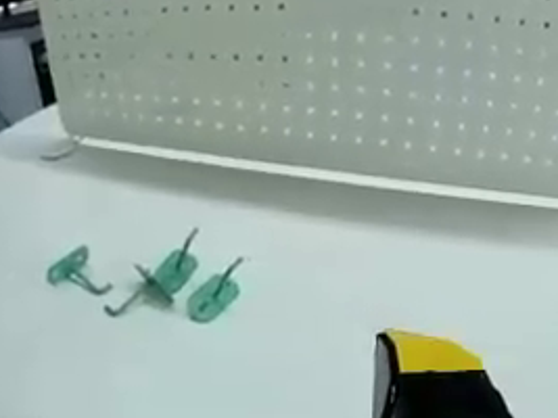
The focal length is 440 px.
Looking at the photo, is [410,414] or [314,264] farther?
[314,264]

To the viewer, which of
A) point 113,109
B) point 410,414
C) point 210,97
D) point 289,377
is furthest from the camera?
point 113,109

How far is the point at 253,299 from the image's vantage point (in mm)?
327

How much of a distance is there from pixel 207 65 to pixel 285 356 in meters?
0.304

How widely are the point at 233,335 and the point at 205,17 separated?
0.305 m

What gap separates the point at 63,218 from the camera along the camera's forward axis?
407 millimetres

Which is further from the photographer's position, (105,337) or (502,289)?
(502,289)

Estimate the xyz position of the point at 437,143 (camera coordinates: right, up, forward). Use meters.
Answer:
(0.160, 0.058, 0.417)

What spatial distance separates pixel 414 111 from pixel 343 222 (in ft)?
0.409

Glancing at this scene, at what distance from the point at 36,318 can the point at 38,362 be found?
0.046 m

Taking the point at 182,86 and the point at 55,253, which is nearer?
the point at 55,253

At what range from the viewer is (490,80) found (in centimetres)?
36.8

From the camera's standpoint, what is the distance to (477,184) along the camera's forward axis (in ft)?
1.405

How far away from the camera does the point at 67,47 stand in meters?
0.477

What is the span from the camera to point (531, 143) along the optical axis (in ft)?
1.267

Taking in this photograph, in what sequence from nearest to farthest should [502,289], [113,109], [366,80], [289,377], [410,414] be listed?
[410,414] → [289,377] → [502,289] → [366,80] → [113,109]

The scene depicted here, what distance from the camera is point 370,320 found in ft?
1.011

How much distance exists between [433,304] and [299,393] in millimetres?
125

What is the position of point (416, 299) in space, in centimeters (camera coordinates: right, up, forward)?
(10.7, -7.0, 32.3)

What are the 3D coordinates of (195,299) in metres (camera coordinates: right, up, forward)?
(-0.058, -0.067, 0.316)

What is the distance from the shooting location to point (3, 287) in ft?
1.035

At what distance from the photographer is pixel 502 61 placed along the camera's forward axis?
355mm
